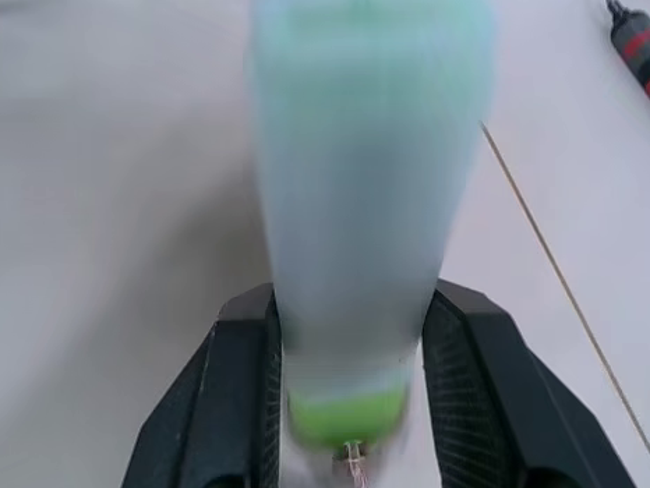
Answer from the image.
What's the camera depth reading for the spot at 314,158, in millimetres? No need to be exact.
65 mm
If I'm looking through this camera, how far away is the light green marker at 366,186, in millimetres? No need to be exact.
67 mm
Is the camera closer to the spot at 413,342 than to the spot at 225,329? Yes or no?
no
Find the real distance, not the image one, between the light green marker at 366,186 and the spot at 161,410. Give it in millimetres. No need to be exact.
36 mm
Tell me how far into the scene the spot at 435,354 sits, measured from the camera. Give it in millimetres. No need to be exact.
80 mm
